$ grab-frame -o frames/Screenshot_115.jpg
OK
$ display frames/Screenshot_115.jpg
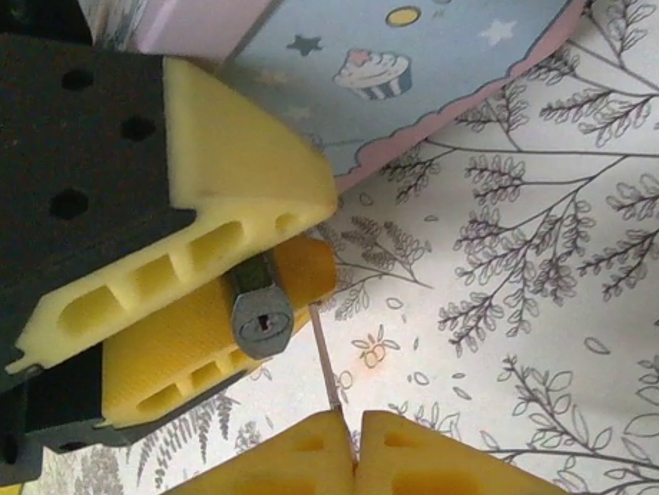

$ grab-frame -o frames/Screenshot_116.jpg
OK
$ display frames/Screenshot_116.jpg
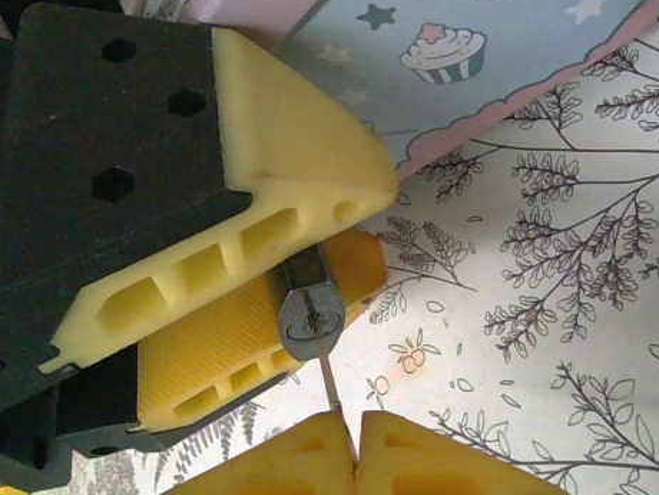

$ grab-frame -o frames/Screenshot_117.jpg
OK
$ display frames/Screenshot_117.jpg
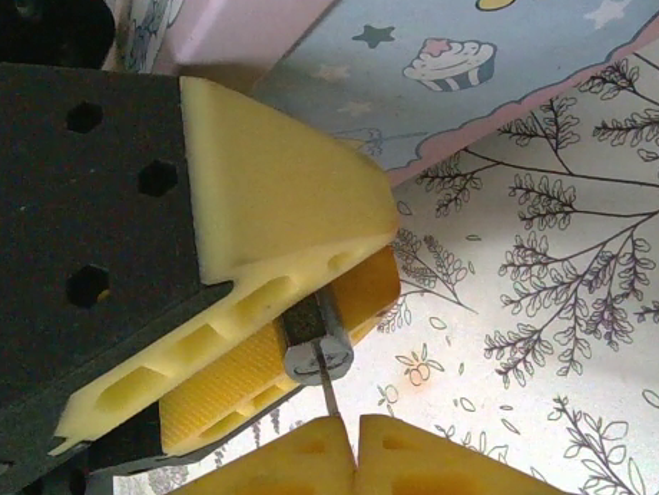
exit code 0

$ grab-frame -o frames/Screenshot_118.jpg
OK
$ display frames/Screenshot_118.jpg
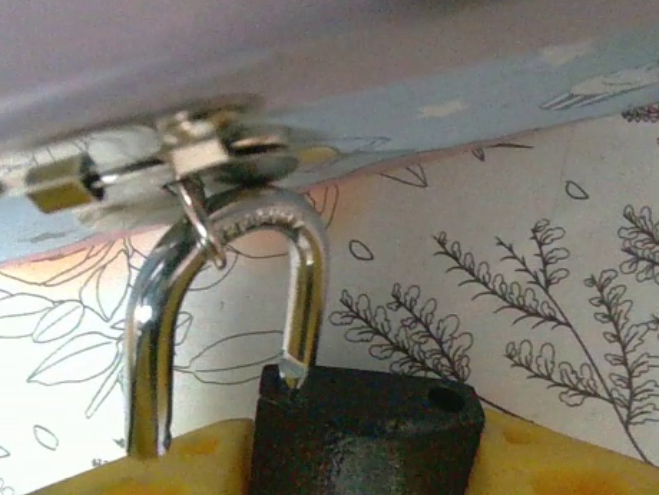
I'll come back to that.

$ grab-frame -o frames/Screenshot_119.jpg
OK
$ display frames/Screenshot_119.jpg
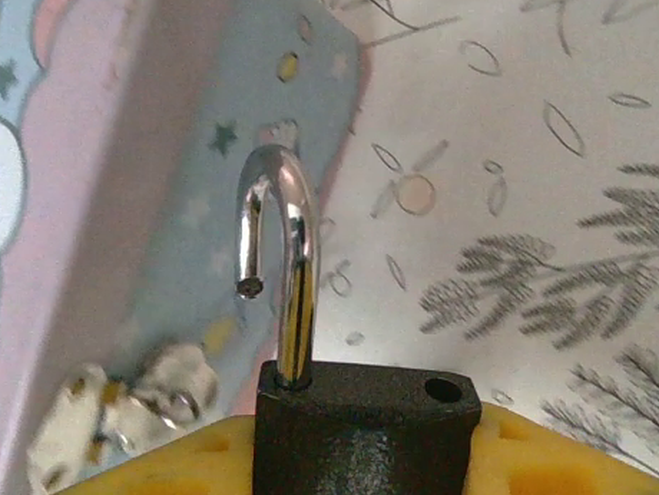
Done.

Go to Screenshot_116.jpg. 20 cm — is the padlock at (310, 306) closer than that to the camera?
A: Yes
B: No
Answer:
A
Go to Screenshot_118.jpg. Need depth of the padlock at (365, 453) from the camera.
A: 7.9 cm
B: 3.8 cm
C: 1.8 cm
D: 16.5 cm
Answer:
A
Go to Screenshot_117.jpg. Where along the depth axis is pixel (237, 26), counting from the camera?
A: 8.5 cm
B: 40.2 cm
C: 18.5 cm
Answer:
A
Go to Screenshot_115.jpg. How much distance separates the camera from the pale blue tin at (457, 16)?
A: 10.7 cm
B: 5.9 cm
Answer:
A
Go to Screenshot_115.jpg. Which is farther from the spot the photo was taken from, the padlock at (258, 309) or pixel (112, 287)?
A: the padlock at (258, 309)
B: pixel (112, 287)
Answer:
A
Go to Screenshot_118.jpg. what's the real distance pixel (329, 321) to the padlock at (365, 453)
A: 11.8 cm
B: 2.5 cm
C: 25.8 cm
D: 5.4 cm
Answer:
B
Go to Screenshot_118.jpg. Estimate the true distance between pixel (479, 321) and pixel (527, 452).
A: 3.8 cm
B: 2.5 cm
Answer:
B
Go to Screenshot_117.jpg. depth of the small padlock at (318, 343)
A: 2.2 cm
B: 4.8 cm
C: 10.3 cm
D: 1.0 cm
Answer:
C
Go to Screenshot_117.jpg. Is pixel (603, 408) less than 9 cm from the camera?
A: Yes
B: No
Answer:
B
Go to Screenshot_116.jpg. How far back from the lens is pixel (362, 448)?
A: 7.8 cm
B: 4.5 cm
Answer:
A
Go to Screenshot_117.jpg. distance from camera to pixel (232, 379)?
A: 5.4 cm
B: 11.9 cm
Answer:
B
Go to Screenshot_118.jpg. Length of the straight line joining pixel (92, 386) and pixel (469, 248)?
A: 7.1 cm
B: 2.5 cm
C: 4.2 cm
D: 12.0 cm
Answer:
A
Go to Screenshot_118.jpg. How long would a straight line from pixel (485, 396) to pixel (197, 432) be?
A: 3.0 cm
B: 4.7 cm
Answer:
B
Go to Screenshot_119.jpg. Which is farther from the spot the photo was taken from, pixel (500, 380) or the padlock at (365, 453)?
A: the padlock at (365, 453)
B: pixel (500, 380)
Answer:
B
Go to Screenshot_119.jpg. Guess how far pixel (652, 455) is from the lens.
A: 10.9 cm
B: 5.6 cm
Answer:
A
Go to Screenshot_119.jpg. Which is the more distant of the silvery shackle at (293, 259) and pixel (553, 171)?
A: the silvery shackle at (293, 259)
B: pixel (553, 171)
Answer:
B
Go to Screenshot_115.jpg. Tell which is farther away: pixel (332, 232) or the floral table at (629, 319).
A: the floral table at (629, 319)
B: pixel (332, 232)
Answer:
B
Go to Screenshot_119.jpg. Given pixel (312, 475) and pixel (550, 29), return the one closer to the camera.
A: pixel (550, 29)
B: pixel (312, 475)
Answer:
B
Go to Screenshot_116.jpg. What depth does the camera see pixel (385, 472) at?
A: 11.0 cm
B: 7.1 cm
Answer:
B
